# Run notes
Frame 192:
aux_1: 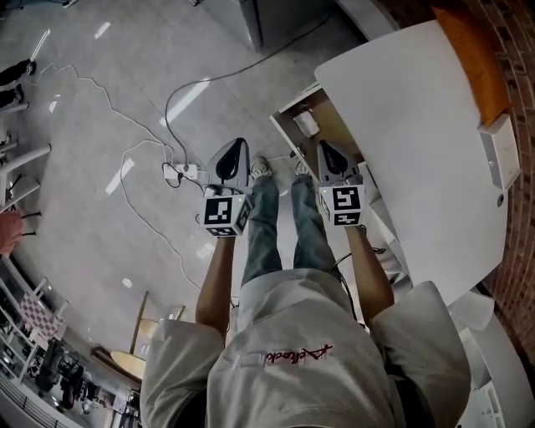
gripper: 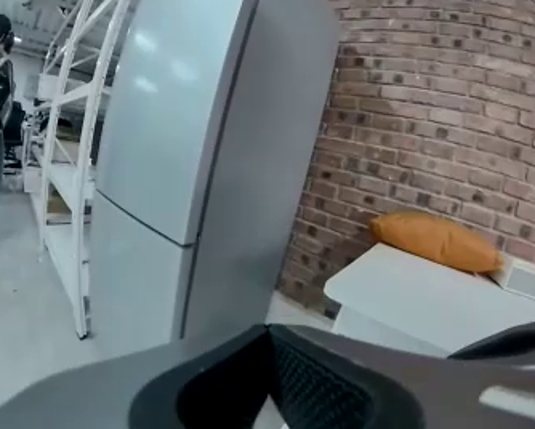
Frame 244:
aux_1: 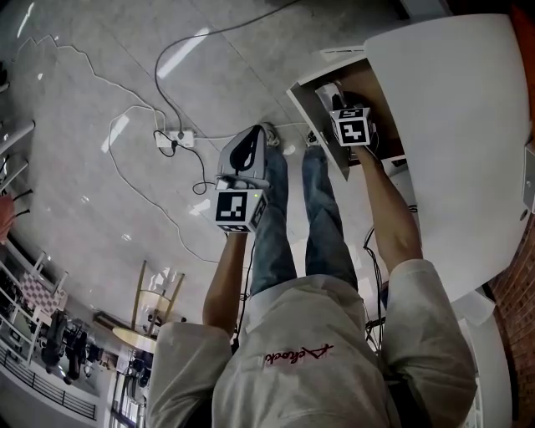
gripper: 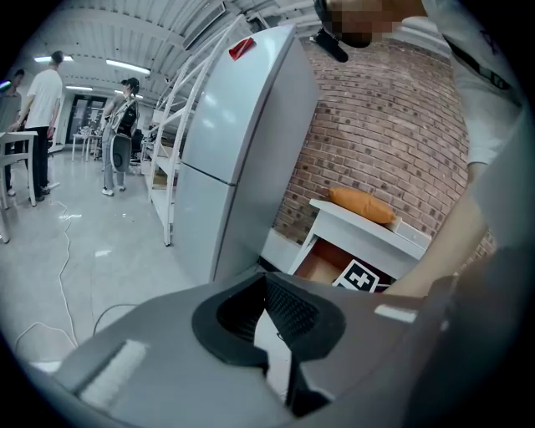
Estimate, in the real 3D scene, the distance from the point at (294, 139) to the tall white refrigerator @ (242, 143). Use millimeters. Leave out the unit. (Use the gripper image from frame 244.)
429

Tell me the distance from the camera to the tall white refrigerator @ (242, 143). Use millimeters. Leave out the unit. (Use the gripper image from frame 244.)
402

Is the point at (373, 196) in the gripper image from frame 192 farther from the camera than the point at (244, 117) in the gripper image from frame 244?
yes

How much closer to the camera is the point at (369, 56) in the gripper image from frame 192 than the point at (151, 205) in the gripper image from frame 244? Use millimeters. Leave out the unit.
512

